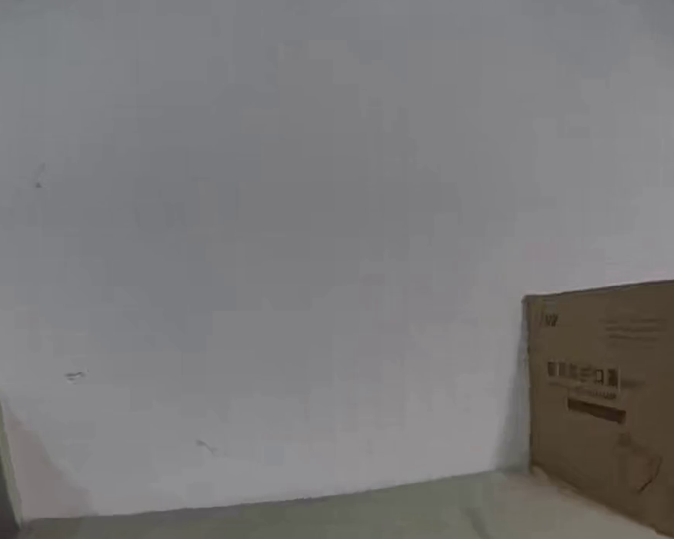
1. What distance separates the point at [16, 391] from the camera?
0.938m
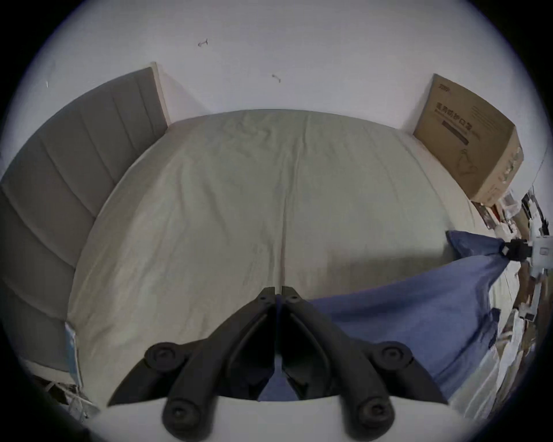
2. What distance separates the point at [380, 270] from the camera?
0.237m
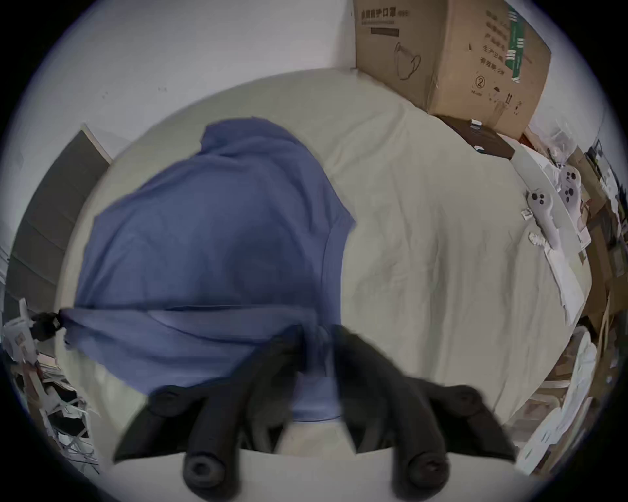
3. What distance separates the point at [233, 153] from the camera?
0.248m
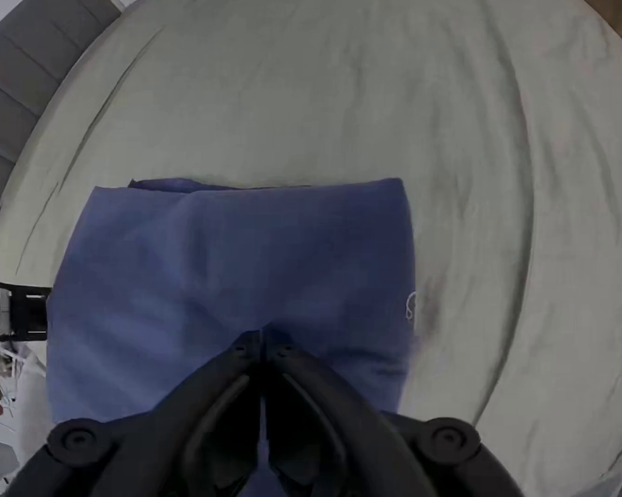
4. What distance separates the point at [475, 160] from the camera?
0.136m
